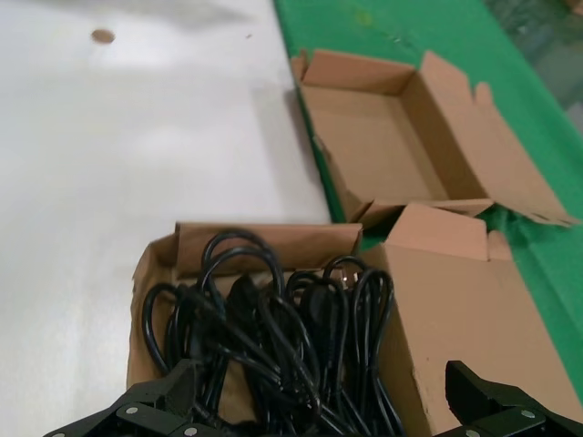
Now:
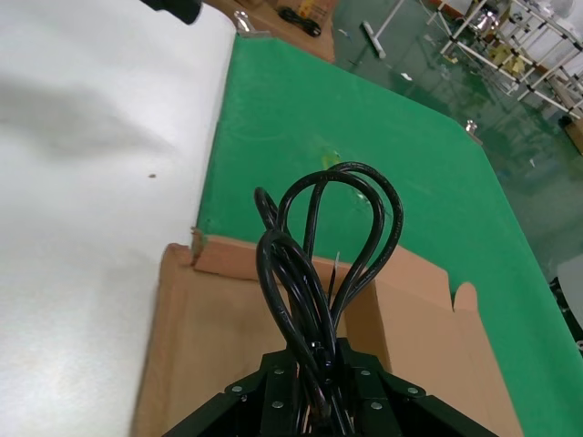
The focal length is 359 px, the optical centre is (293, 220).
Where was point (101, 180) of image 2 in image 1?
[221, 41]
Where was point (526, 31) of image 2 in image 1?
out of view
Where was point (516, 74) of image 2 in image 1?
out of view
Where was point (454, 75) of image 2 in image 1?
out of view
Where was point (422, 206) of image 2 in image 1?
[437, 42]
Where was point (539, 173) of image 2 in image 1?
[535, 43]
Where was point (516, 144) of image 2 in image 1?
[506, 17]
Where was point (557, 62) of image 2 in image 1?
out of view
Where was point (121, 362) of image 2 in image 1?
[283, 133]
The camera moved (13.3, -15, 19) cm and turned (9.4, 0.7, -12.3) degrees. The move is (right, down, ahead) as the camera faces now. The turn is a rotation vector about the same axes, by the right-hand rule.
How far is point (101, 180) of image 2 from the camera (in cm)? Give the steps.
In image 1: (221, 41)
Lens distortion: small
Without the rotation = (221, 41) rotated by (-9.4, -0.7, 12.3) degrees = (253, 98)
Disparity in x = 253 - 101 = 152 px
Pixels from centre = 253 - 293 = -40 px
Depth = (focal length · move right - pixels from centre · move ahead) / disparity = (359 · 13.3 - (-40) · 19) / 152 = (4774.7 - (-760)) / 152 = 5534.7 / 152 = 36.4 cm
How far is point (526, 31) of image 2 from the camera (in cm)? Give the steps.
In image 1: out of view, so can't triangulate
Depth by eye ≈ 381.6 cm
